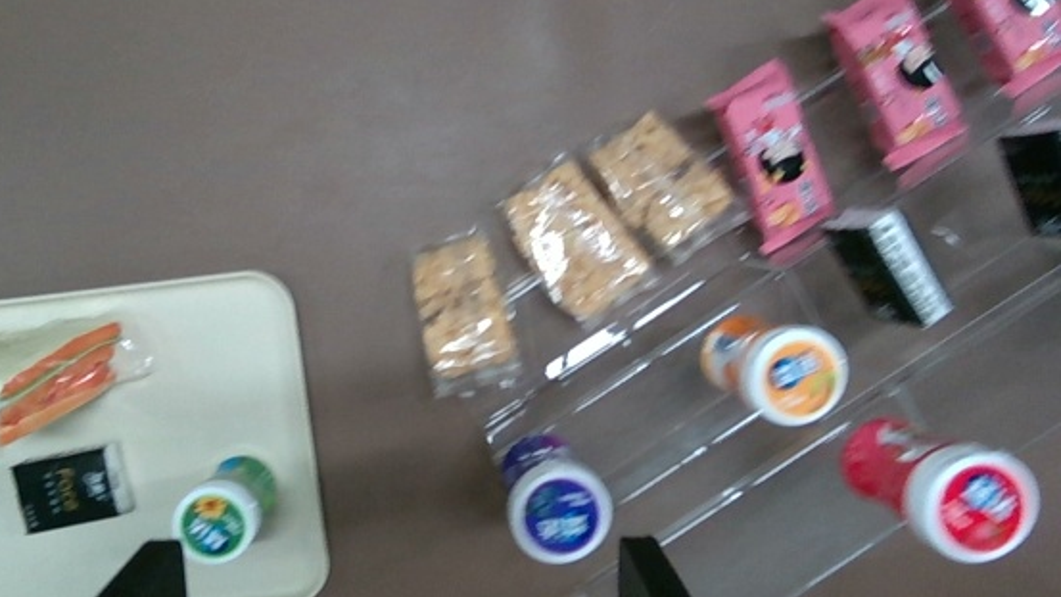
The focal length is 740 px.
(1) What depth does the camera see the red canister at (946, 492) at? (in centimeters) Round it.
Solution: I'd say 36 cm.
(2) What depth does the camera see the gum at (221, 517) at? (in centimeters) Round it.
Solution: I'd say 49 cm.
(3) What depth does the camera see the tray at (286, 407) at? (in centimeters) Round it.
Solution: I'd say 58 cm.
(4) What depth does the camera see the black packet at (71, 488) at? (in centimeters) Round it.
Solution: I'd say 55 cm.
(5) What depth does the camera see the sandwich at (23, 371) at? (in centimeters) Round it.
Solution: I'd say 49 cm.
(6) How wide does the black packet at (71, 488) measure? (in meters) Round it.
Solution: Maybe 0.05 m.
